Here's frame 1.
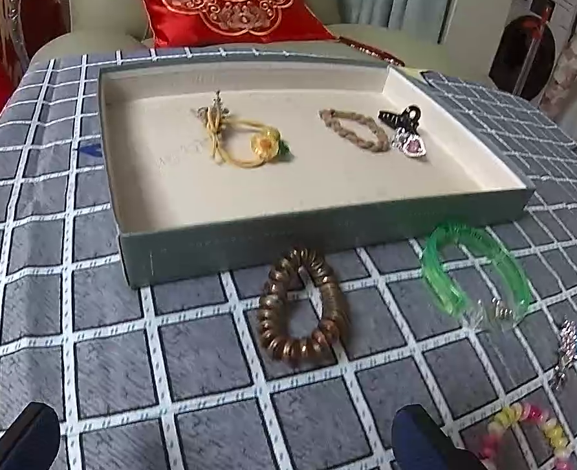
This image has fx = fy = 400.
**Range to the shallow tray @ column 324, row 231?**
19.8 cm.

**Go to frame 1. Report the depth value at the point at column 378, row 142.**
30.2 cm.

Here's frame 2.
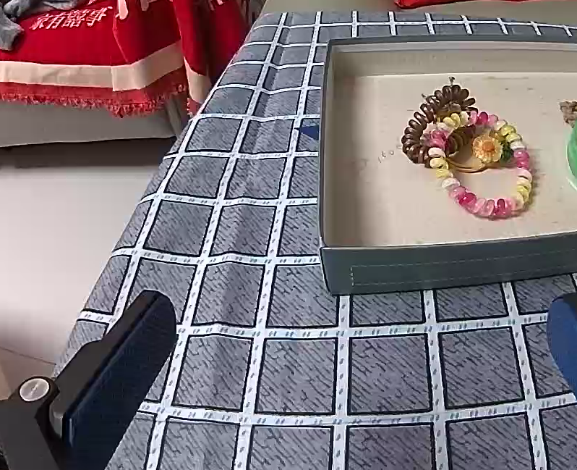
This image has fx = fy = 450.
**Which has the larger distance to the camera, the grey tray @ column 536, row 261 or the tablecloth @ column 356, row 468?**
The grey tray.

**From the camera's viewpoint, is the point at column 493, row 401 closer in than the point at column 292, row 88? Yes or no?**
Yes.

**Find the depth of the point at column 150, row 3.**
73.7 cm.

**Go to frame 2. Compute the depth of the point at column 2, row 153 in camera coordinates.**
139.2 cm.

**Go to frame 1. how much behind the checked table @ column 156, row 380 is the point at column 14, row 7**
35.8 cm.

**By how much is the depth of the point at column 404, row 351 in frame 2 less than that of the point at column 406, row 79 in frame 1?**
19.1 cm.

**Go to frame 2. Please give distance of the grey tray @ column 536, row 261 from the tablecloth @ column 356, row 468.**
12.1 cm.

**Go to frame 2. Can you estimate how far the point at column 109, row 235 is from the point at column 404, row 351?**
101.8 cm.

